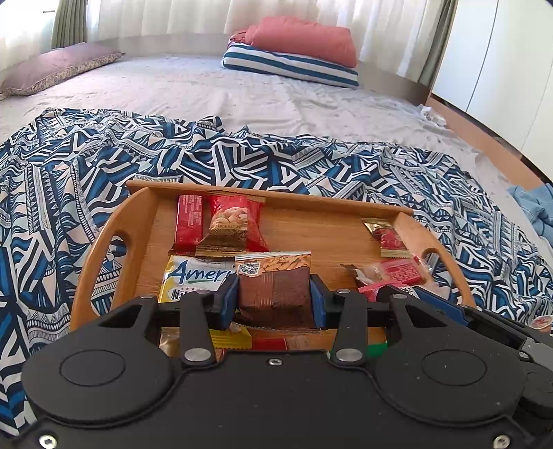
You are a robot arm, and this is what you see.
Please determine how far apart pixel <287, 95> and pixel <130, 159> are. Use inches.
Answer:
22.2 inches.
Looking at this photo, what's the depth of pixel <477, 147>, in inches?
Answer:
36.9 inches.
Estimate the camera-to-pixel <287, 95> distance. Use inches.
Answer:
29.2 inches.
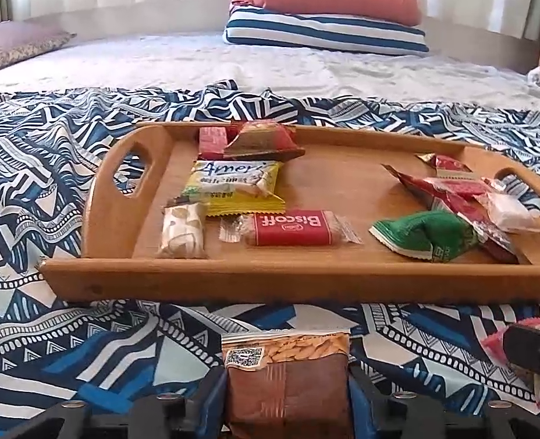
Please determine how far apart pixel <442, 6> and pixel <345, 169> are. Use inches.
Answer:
61.1 inches.
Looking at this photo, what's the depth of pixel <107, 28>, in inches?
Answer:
61.5 inches.
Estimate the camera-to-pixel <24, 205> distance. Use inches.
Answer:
11.4 inches.
